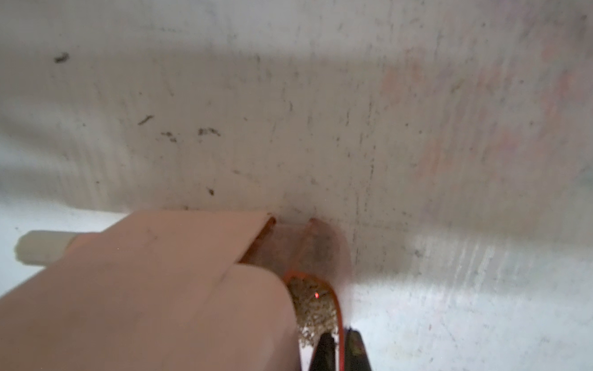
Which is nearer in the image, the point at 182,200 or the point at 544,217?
the point at 544,217

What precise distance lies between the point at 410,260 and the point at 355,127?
0.051m

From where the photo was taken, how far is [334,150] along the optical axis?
3.88 inches

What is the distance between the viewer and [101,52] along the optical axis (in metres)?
0.105

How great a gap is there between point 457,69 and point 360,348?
0.080 meters

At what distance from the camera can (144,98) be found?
107mm

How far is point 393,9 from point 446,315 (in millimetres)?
104

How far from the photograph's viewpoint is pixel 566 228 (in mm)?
89

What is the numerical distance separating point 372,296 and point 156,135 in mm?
96

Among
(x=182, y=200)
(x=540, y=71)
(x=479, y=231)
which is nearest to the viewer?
(x=540, y=71)

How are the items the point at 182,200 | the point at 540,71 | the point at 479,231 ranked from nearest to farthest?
the point at 540,71
the point at 479,231
the point at 182,200

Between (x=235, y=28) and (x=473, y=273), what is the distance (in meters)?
0.112

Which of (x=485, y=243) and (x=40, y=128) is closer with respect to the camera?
(x=485, y=243)

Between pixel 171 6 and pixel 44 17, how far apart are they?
43mm

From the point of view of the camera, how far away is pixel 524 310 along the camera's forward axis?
0.337 feet

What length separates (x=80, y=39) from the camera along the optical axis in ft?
0.344

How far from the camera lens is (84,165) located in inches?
4.82

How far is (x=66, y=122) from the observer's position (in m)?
0.118

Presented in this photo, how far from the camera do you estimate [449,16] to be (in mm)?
78

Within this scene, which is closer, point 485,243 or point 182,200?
point 485,243

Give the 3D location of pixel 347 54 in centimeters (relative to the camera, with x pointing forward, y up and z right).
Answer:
(8.8, 3.6, 1.6)

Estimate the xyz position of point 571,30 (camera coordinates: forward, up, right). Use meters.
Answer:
(0.072, 0.039, 0.075)

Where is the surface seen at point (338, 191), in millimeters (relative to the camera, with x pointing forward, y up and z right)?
(103, -2, 15)
